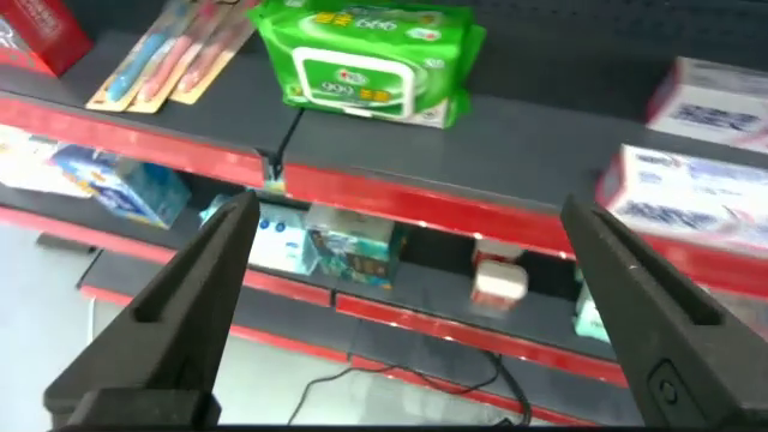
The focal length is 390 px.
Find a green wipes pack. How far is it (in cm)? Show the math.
Position in the image: (372, 60)
Endpoints: (268, 54), (471, 68)
Apparent size = √((471 - 268)² + (68 - 54)²) = 203 px
Real size ≈ 19.1 cm
Depth = focal length × real size / apparent size = 390 × 19.1 / 203 = 36.7 cm
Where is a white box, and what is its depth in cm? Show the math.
Position in the image: (708, 106)
Endpoints: (705, 139), (721, 64)
Apparent size = √((721 - 705)² + (139 - 64)²) = 77 px
Real size ≈ 6.9 cm
Depth = focal length × real size / apparent size = 390 × 6.9 / 77 = 34.9 cm
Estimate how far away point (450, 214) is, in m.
0.38
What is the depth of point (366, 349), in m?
1.03
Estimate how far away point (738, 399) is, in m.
0.06
